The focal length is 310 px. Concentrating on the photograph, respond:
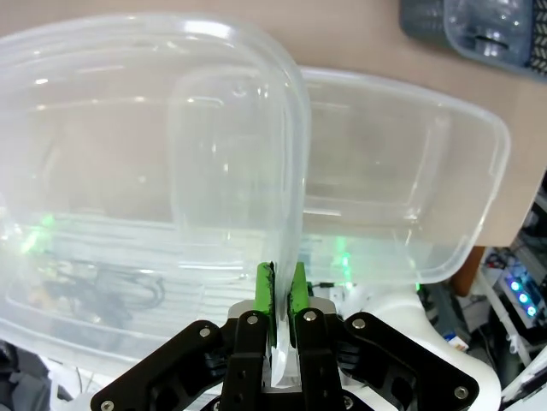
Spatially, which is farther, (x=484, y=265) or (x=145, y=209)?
(x=484, y=265)

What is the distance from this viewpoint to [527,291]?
146.7 centimetres

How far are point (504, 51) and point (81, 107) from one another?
0.45m

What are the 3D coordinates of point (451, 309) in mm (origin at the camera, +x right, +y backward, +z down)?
(966, -1440, 529)

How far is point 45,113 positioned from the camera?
316 mm

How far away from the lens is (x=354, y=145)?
352 mm

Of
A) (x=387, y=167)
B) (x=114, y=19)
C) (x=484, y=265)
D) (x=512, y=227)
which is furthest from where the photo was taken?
(x=484, y=265)

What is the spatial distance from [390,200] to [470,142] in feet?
0.45

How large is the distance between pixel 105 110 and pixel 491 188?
0.45 m

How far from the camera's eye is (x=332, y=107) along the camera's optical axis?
33.0 cm

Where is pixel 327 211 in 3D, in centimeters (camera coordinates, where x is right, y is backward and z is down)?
(7.0, -40.0, -0.1)

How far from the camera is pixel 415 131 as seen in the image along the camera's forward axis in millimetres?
340

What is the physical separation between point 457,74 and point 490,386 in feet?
1.31

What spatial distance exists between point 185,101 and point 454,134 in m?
0.33

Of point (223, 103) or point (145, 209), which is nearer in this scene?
point (223, 103)

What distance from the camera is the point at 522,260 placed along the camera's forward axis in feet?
3.85

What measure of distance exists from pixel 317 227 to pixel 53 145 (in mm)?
382

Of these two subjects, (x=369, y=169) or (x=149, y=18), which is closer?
(x=149, y=18)

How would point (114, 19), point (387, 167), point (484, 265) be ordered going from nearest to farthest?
point (114, 19) → point (387, 167) → point (484, 265)

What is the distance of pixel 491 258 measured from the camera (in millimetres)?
1578

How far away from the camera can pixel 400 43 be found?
11.29 inches

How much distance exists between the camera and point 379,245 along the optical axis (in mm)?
422

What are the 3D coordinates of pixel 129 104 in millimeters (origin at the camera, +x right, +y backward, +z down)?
(-166, -317, -124)
